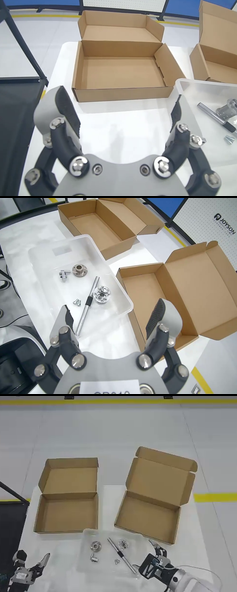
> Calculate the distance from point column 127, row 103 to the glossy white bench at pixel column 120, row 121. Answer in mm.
60 millimeters
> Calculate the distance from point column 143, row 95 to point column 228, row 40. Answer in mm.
518 millimeters
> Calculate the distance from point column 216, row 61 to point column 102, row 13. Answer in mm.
569 millimeters
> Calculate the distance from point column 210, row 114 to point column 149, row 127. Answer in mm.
213 millimeters
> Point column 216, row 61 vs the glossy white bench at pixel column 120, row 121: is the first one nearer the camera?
No
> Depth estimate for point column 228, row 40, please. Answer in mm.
478 millimeters
